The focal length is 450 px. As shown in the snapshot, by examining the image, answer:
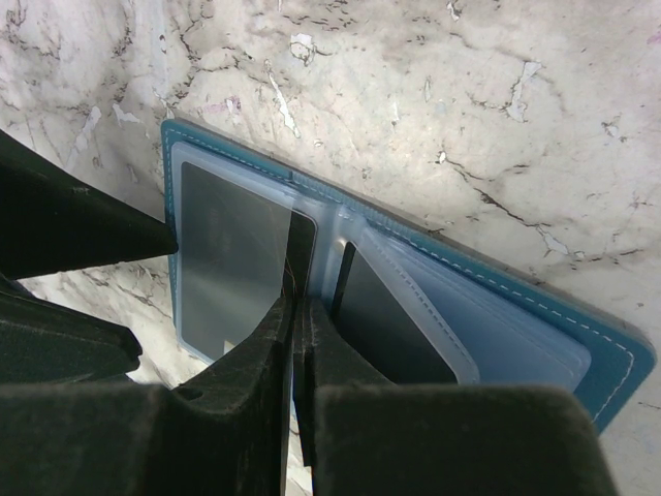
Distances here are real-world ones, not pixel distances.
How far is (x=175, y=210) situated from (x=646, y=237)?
0.145m

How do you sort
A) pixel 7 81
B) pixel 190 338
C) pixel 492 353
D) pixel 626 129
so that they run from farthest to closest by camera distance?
pixel 7 81 → pixel 190 338 → pixel 492 353 → pixel 626 129

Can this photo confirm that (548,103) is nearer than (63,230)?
Yes

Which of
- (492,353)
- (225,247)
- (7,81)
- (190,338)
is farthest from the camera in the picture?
(7,81)

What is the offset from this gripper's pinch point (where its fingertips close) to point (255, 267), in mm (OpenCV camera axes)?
(-15, -13, 4)

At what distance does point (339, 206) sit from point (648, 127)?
0.236 feet

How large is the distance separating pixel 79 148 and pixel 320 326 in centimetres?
17.1

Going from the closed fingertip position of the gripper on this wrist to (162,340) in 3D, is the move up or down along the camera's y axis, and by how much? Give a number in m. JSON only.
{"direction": "down", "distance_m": 0.030}

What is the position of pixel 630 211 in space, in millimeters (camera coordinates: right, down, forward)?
(60, -7, 90)

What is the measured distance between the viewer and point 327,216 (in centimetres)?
12.9

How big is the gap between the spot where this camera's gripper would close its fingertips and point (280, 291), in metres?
0.008

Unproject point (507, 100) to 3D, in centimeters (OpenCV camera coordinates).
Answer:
(3.8, -3.1, 9.6)

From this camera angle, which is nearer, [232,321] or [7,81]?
[232,321]

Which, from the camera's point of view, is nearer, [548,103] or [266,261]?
[548,103]

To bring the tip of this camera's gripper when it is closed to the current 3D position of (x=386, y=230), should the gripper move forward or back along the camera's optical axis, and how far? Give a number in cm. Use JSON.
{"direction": "back", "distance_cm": 3.0}

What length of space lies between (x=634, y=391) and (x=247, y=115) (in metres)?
0.127

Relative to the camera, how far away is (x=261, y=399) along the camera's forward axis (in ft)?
0.226

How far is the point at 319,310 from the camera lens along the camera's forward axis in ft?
0.415

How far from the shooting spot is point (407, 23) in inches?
4.04

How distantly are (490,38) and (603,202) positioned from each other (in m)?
0.041

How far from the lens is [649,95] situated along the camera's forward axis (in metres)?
0.082

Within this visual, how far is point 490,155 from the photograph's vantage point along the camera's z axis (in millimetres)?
102

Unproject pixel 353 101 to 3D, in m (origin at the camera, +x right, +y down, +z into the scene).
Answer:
(0.006, -0.038, 0.118)

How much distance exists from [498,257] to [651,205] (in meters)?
0.033

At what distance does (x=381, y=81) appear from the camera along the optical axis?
0.111 meters

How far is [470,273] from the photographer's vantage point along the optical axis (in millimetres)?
109

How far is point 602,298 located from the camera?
0.326 ft
